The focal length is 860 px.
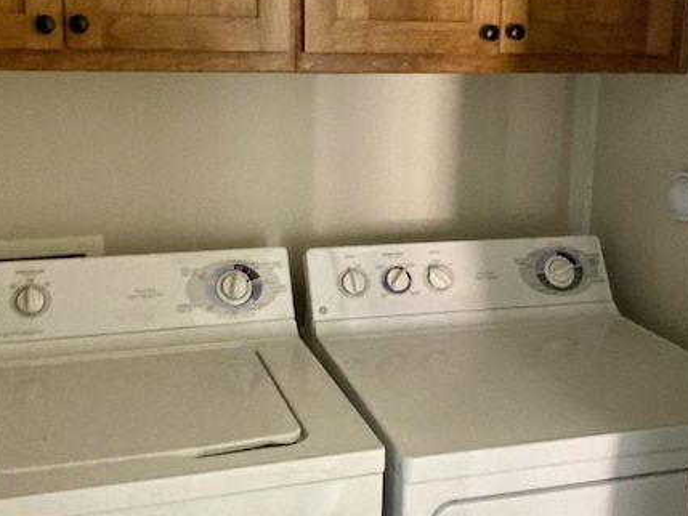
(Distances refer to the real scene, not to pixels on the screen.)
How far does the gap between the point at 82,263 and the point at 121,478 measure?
591 mm

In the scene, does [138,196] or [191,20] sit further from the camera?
[138,196]

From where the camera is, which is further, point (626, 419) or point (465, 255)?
point (465, 255)

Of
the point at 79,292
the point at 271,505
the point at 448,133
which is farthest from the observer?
the point at 448,133

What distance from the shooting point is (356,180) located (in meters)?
1.91

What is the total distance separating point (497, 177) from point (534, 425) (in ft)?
2.57

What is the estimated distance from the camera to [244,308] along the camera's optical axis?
68.2 inches

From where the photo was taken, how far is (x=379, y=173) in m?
1.92

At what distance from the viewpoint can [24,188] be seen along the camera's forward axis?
1719 millimetres

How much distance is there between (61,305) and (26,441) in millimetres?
408

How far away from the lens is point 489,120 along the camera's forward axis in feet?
6.46

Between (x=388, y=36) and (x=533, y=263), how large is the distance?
0.69 meters

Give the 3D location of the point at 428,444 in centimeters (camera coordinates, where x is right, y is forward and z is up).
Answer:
(13, 131, -28)

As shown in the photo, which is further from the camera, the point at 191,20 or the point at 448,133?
the point at 448,133

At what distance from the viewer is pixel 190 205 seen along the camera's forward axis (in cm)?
182

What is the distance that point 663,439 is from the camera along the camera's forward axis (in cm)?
139

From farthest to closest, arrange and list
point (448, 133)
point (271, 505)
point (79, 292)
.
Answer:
point (448, 133) > point (79, 292) > point (271, 505)

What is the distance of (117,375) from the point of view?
1.53m

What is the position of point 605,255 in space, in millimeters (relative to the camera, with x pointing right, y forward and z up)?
(626, 2056, 6)

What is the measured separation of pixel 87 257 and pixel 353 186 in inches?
23.2

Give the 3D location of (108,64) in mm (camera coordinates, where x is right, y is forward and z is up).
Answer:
(-380, 1373, 312)

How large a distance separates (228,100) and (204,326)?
0.47m

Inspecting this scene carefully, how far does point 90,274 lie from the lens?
5.45 ft
